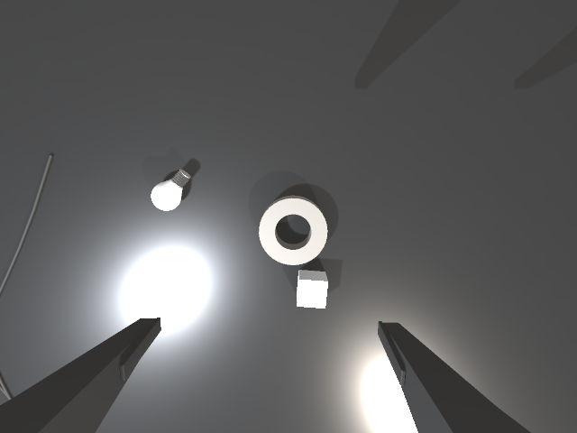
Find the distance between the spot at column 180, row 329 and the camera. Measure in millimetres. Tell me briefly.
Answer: Looks like 344 millimetres.
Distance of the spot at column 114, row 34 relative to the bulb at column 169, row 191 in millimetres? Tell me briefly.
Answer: The distance is about 140 millimetres.
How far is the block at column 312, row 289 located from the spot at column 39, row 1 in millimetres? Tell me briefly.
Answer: Close to 333 millimetres.
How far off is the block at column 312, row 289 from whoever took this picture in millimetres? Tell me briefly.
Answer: 308 millimetres, roughly.
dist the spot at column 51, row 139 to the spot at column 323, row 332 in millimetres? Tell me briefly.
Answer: Somewhere around 307 millimetres.
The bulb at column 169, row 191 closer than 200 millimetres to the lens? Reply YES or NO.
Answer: NO.
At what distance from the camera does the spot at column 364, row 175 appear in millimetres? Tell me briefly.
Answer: It's 314 millimetres away.
